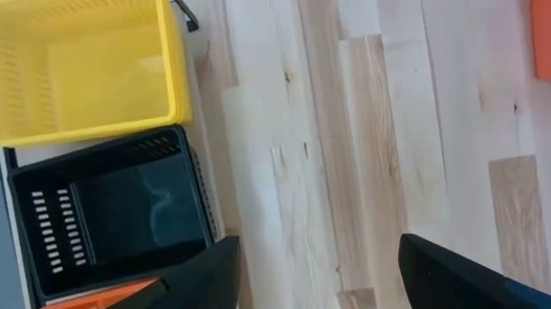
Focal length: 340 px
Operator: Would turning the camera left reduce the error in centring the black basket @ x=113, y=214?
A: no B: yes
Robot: B
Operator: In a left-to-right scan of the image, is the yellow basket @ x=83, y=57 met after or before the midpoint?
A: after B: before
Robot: B
